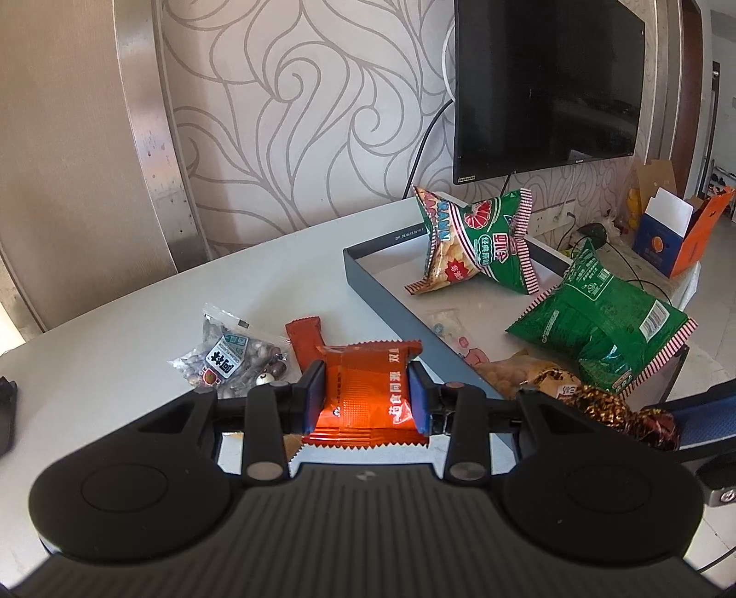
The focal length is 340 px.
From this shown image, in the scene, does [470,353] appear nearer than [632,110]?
Yes

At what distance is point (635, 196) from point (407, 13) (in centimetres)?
126.2

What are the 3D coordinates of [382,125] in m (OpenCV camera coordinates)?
(0.026, -0.287, 0.557)

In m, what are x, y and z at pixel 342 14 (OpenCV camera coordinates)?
(-0.039, -0.434, 0.414)

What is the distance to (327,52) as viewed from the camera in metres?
0.443

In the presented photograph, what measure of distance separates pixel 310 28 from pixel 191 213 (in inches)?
13.13

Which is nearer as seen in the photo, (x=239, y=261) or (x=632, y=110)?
(x=239, y=261)

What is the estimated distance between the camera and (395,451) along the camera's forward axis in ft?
0.685

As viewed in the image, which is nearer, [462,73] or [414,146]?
[462,73]

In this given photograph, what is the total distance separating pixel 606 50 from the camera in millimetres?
585

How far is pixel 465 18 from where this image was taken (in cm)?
41.3

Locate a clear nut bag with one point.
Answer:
(232, 360)

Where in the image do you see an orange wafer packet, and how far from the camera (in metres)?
(365, 390), 0.139 metres

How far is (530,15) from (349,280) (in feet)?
2.065

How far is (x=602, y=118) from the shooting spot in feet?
2.356

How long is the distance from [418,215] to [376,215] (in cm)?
6.0

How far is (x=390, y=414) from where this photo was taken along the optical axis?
0.442ft

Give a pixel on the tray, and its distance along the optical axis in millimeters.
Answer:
[392,308], 282 millimeters

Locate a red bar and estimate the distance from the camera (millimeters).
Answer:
(306,341), 282 millimeters

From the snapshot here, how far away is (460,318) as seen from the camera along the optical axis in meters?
0.301

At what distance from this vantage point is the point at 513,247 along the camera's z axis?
31.6cm
